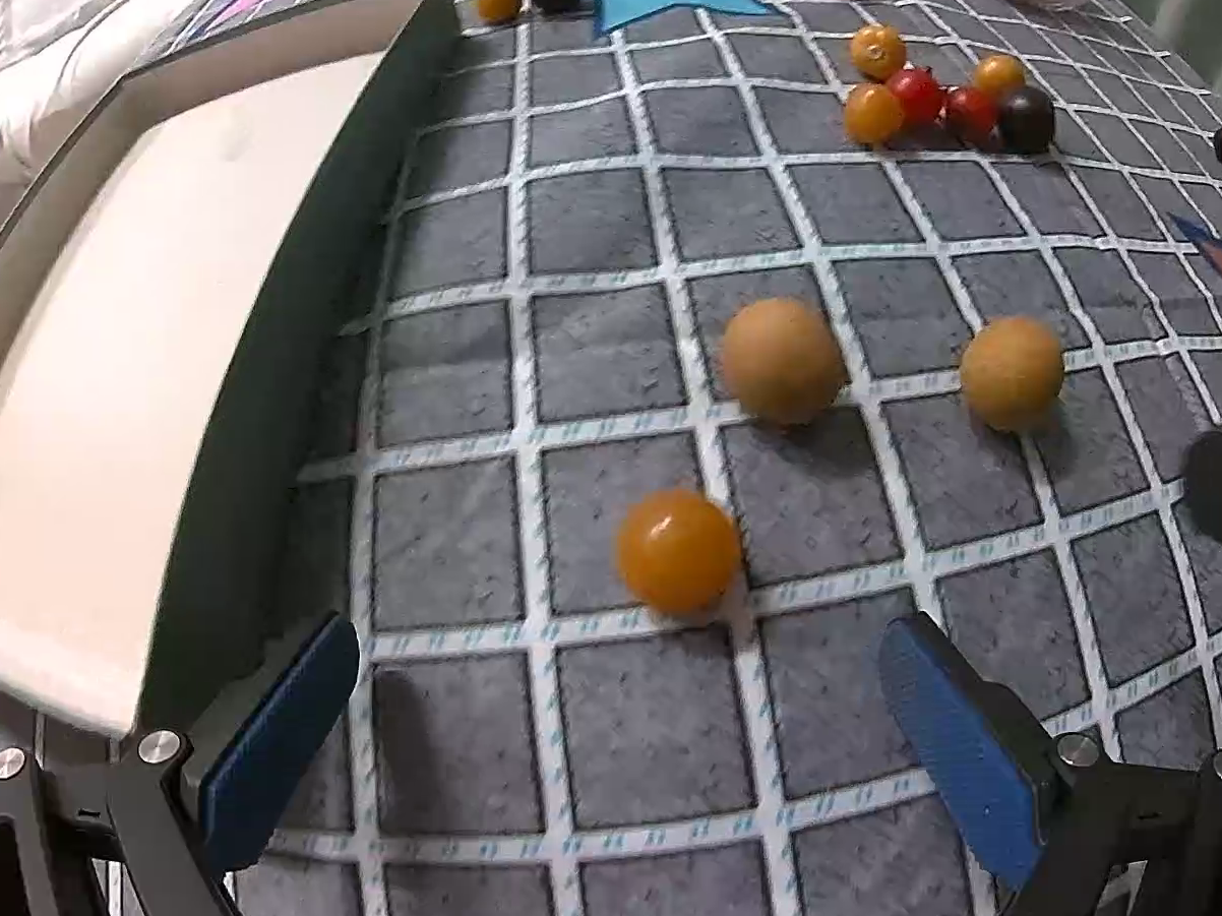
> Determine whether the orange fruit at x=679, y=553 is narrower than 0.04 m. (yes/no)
yes
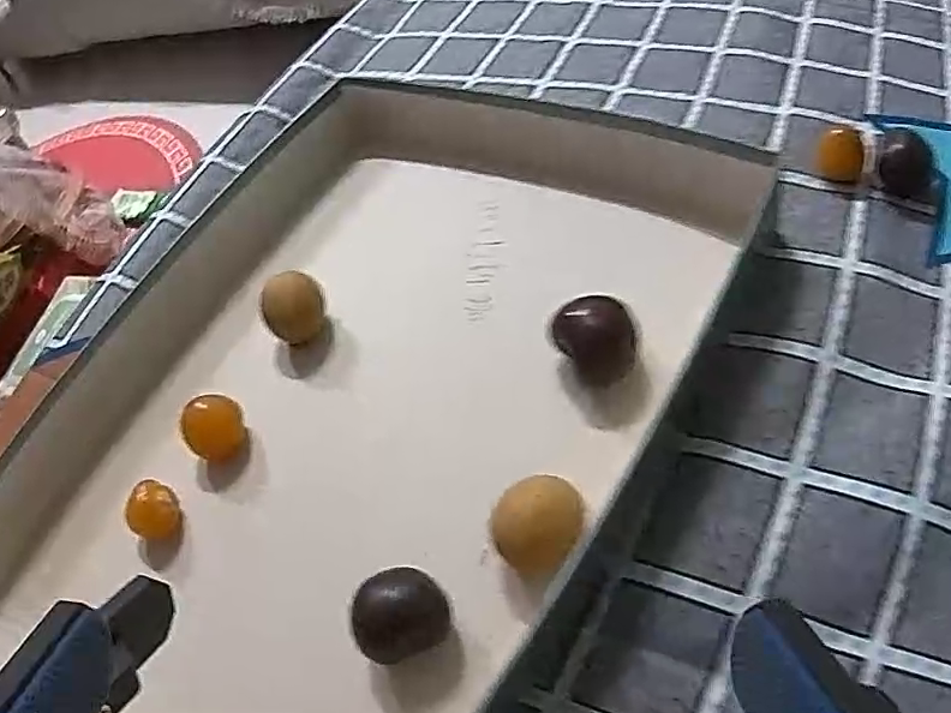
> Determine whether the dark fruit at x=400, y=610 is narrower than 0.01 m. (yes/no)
no
